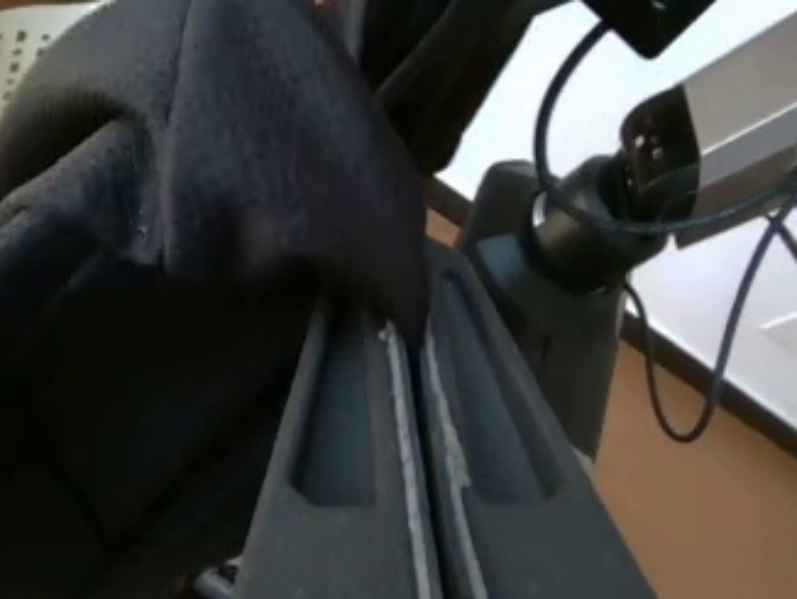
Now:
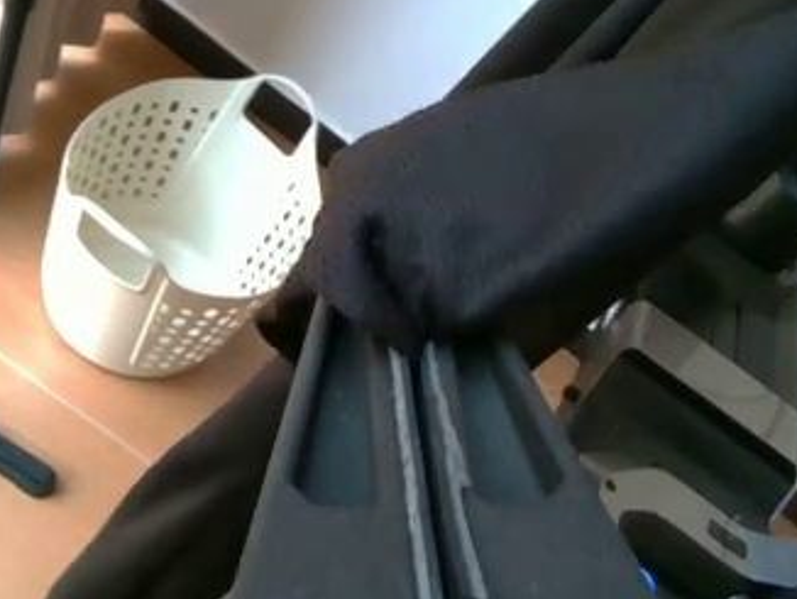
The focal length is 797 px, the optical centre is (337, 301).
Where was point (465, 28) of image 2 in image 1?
out of view
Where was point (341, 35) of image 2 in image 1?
out of view
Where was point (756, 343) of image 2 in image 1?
[557, 384]
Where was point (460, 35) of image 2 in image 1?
out of view
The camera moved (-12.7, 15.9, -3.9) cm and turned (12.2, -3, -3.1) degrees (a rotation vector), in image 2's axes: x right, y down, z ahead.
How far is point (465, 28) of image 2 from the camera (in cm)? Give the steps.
Same point in image 1: out of view, so can't triangulate
Estimated depth ~ 152.6 cm
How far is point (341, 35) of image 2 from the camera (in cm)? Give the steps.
Same point in image 1: out of view, so can't triangulate
Estimated depth ~ 164.3 cm
